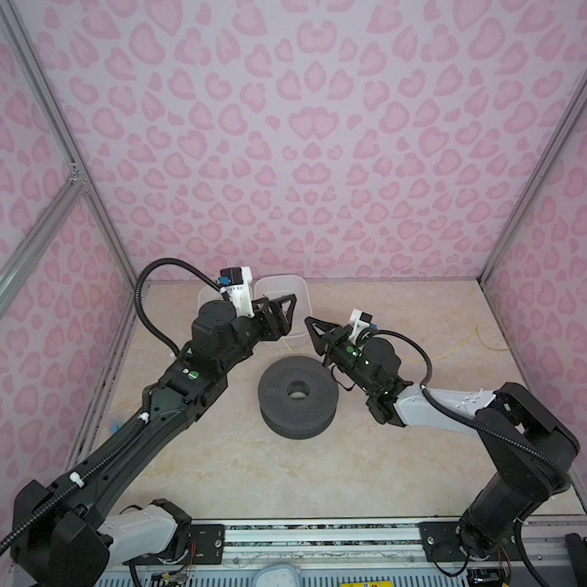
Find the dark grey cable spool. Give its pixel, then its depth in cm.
(304, 413), 86.3 cm
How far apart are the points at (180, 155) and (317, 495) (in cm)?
88.9
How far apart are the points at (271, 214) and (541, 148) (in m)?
0.717
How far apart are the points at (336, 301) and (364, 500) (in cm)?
58.9
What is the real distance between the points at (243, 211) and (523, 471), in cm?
89.2
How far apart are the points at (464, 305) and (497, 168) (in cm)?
41.9
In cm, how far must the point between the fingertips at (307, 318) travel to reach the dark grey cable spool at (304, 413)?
22.8
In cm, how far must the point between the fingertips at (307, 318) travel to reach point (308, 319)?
0.6
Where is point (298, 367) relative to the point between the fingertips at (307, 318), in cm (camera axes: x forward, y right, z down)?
12.6, -1.7, 12.8
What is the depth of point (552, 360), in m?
0.973
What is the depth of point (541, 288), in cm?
100.7
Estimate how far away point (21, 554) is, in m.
0.419
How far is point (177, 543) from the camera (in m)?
0.646
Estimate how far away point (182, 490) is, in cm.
82.3
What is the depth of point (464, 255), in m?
1.196
